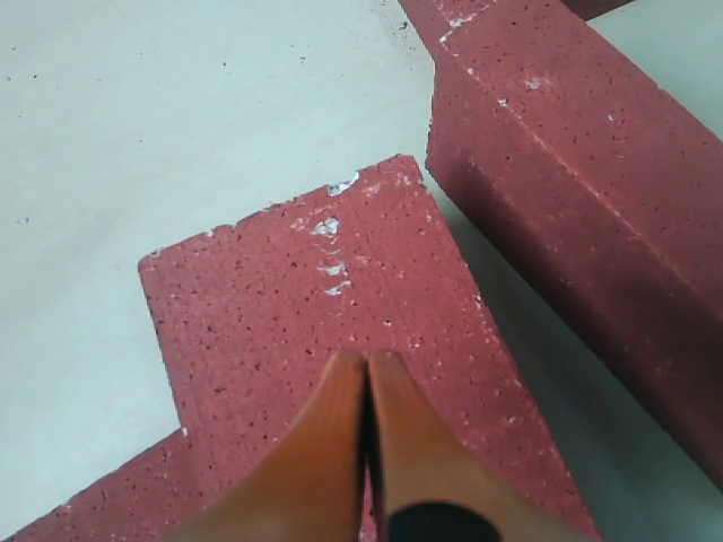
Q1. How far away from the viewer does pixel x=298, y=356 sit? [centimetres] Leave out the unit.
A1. 20.5

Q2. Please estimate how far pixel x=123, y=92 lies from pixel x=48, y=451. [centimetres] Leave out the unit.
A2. 22.0

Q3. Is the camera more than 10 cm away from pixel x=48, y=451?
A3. Yes

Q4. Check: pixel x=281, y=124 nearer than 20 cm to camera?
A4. No

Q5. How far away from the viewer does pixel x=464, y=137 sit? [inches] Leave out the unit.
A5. 10.7

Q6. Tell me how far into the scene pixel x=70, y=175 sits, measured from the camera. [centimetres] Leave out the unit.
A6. 35.0

